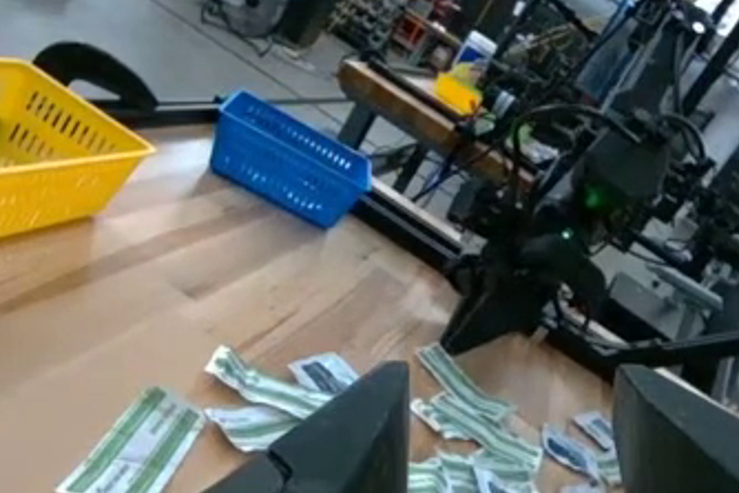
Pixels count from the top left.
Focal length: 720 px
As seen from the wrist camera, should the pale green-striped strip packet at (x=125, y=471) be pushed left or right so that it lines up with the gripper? right
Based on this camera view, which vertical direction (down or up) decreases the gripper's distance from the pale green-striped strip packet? down
